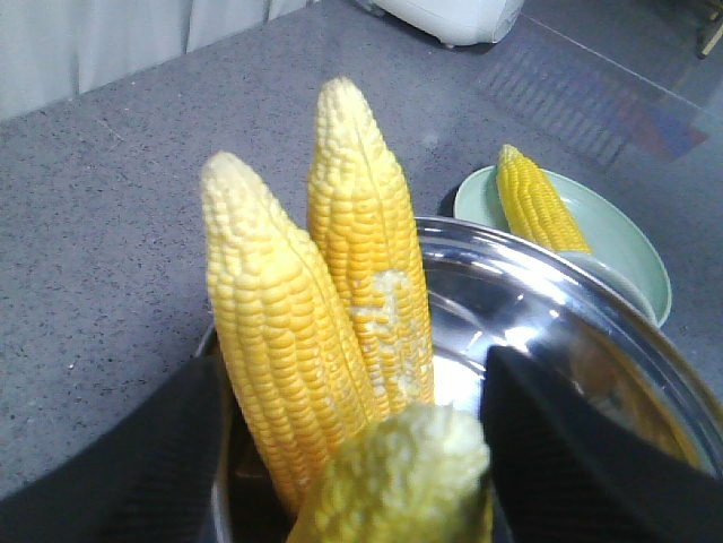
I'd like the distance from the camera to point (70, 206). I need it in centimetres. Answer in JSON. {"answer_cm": 40.6}
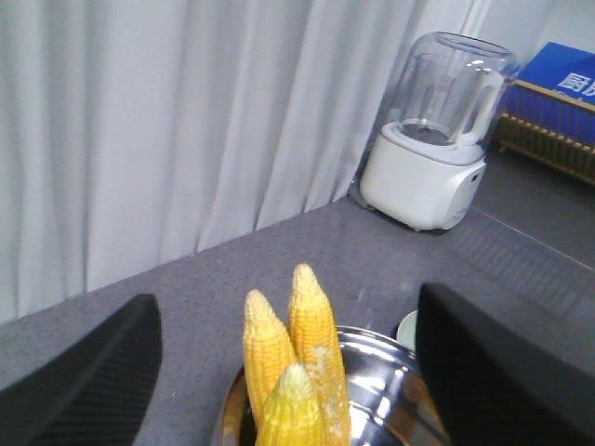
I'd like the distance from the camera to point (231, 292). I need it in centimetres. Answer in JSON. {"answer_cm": 69.5}
